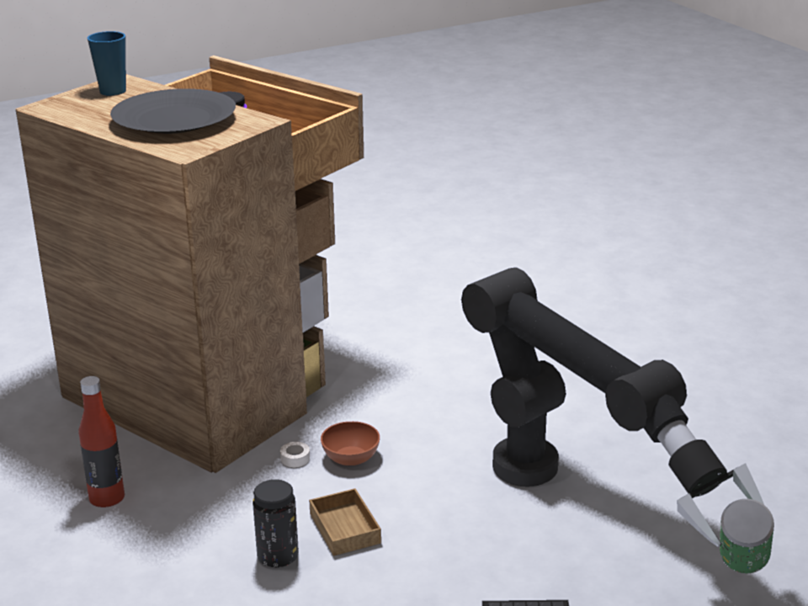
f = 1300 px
* **the can located at (746, 535) observed depth:** 1.8 meters
* **the tray located at (345, 522) observed depth:** 2.1 meters
* **the plate located at (172, 110) observed depth:** 2.2 meters
* **the jar located at (275, 523) observed depth:** 2.0 meters
* **point (328, 427) observed depth:** 2.3 meters
* **point (109, 35) observed depth:** 2.3 meters
